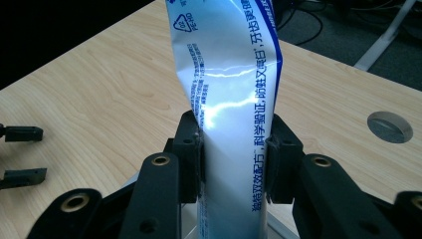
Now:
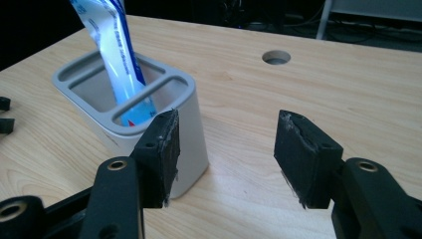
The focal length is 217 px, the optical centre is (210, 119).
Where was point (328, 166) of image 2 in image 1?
on the gripper
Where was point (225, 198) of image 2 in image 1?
out of view
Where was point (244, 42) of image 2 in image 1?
[339, 86]
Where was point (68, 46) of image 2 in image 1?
[108, 43]
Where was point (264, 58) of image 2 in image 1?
[369, 121]
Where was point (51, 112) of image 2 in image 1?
[88, 156]
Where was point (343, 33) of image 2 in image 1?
[421, 26]
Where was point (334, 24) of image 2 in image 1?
[411, 13]
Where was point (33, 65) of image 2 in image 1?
[68, 68]
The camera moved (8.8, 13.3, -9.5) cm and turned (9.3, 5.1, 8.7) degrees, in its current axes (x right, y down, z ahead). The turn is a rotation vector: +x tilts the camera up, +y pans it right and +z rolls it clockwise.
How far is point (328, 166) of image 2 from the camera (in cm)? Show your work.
Same point in image 1: it moves with the camera, so can't triangulate
Depth by eye ≈ 7.1 cm
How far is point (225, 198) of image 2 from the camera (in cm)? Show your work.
Same point in image 1: out of view, so can't triangulate
Depth by eye ≈ 22.2 cm
